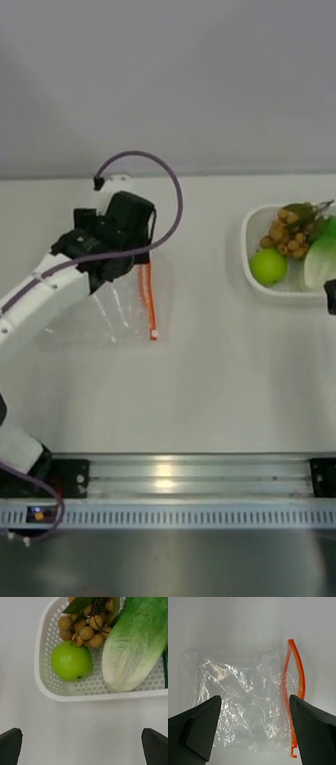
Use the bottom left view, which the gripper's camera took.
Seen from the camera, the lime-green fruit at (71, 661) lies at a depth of 37.0 cm.
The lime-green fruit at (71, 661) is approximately 7.8 cm in width.
